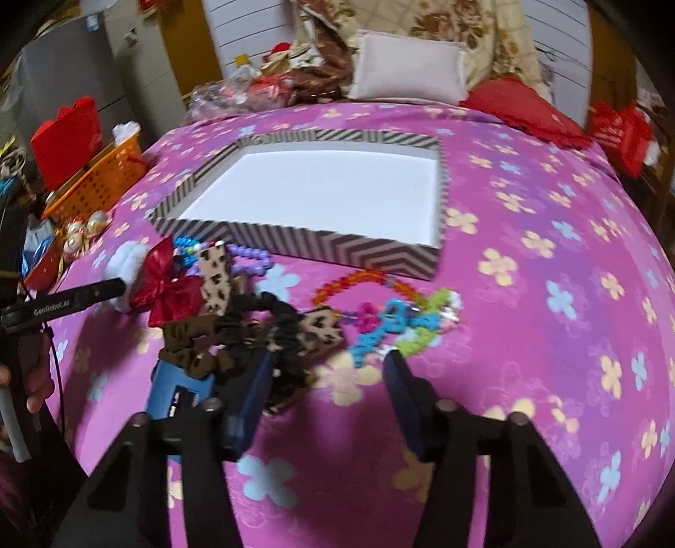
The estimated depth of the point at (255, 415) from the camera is 8.3 centimeters.
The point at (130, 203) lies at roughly 39.5 centimeters from the camera.
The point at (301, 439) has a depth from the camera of 13.4 centimeters.
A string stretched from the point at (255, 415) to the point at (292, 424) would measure 6.9 centimeters.
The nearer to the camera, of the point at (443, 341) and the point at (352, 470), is the point at (352, 470).
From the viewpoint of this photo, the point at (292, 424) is 14.1 centimeters away.
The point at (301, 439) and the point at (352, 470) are 3.6 centimeters apart.
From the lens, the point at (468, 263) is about 19.4 centimeters away.
